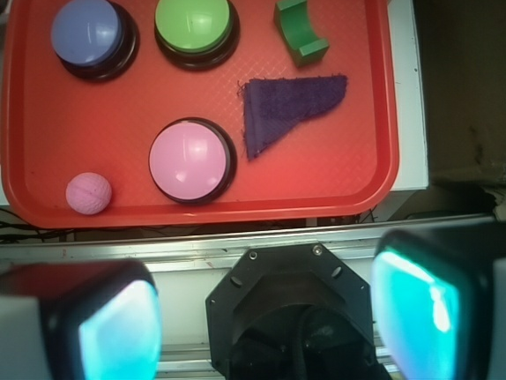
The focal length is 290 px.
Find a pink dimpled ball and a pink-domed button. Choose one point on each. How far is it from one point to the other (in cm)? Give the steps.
Pink dimpled ball: pixel (89, 191), depth ~ 26.2 cm
Pink-domed button: pixel (191, 160), depth ~ 26.3 cm
Gap in the image plane ~ 10.1 cm
Depth gap = 26.3 - 26.2 = 0.1 cm
Straight-line distance = sqrt(gap in the image plane**2 + depth gap**2) = sqrt(10.1**2 + 0.1**2) = 10.1 cm
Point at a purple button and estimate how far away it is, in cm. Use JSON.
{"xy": [85, 31], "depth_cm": 26.4}
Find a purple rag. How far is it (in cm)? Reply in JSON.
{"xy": [286, 109], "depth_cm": 28.7}
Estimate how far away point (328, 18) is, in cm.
30.1
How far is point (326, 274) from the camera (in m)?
0.263
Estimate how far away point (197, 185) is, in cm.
26.5
